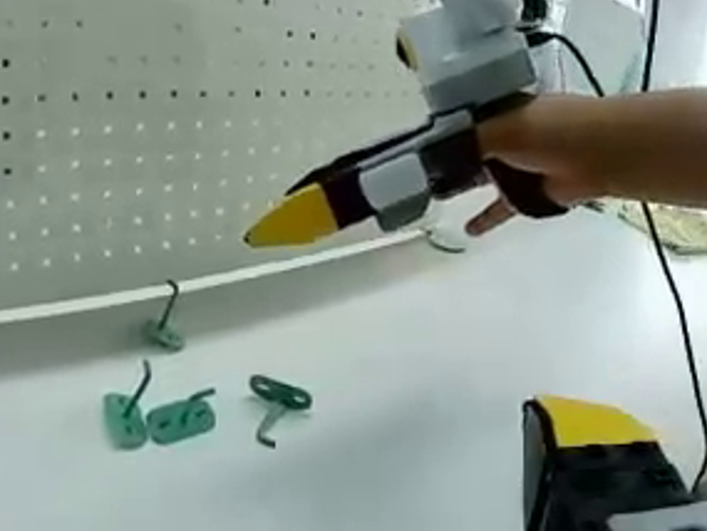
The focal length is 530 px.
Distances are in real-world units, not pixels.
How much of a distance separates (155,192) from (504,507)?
0.345 meters

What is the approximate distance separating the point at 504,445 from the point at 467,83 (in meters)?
0.244

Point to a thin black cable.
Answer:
[685,336]

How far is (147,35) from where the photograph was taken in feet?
1.077

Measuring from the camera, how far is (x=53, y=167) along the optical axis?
1.070ft

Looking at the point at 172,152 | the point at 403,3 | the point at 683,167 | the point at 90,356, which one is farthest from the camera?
the point at 403,3

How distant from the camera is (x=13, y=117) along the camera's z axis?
29.0cm

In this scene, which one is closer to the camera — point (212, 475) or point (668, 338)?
point (212, 475)

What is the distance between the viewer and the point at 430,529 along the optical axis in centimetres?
27.8

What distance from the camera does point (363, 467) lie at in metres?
0.316

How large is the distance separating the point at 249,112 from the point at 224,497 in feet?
0.981

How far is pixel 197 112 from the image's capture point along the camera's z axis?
15.18 inches

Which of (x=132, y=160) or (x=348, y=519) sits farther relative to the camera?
(x=132, y=160)

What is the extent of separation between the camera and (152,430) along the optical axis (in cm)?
29.9

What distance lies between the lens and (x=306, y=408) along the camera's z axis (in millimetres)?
348

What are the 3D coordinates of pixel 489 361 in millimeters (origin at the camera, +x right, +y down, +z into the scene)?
(119, 85, 441)

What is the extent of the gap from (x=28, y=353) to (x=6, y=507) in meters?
0.142

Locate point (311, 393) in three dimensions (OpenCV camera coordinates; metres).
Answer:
(-0.028, 0.092, 0.371)
